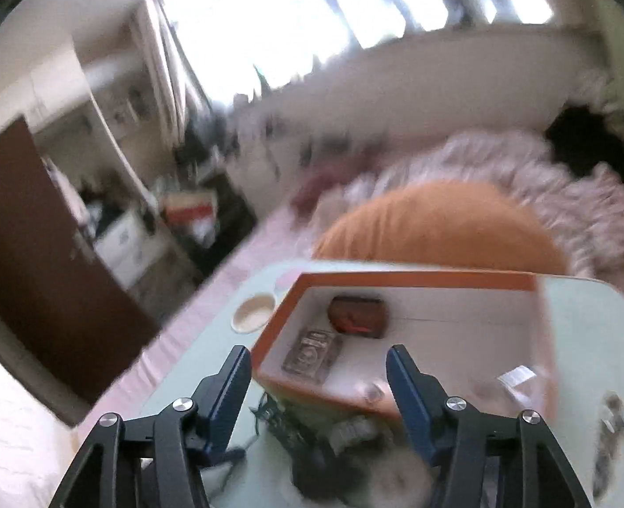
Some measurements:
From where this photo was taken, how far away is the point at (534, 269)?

26 centimetres

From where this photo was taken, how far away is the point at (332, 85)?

137 centimetres

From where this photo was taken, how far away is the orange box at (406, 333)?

28 centimetres

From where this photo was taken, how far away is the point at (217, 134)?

192 centimetres

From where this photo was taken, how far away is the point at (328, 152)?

153 centimetres

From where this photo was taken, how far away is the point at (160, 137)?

198 centimetres

